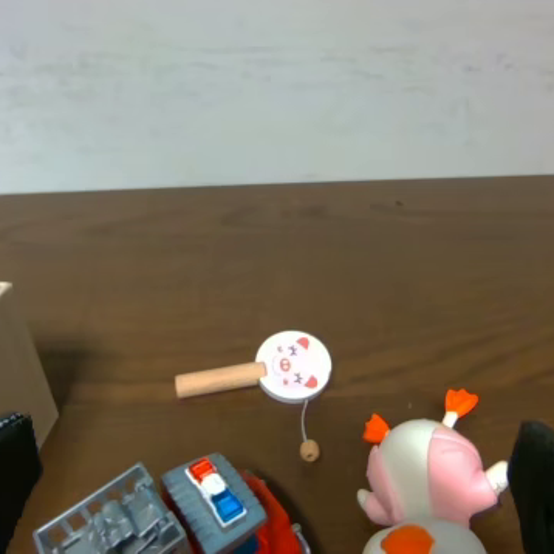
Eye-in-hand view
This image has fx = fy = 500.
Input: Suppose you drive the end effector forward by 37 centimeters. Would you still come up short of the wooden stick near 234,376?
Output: no
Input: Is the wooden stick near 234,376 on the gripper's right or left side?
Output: left
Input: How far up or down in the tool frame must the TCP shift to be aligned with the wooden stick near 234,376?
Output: down: 12.5 centimeters
